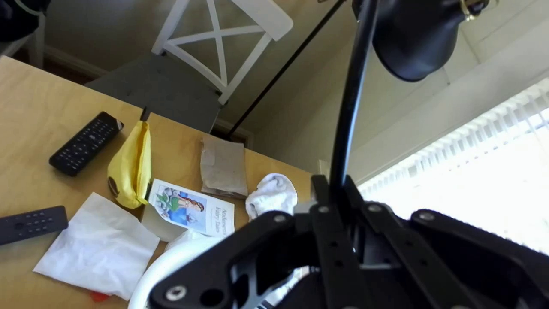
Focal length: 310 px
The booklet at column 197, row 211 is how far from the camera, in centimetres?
69.5 centimetres.
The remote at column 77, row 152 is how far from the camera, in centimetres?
62.2 centimetres.
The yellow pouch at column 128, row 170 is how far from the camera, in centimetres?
63.0 centimetres.
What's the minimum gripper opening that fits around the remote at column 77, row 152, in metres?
0.058 metres.
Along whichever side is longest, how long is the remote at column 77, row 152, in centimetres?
16.0 centimetres.
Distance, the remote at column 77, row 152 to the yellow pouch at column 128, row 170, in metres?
0.104 metres.
